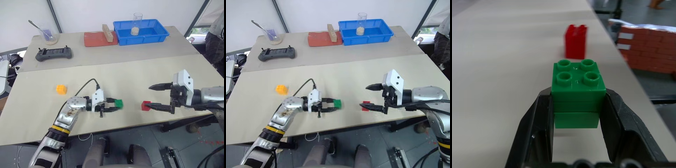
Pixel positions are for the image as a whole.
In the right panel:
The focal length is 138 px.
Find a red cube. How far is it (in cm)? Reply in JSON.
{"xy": [575, 41], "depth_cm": 19.2}
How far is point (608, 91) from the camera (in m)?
0.084
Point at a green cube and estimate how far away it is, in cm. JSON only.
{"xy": [578, 87], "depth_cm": 8.1}
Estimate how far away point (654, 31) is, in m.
1.042
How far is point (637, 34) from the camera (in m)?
1.094
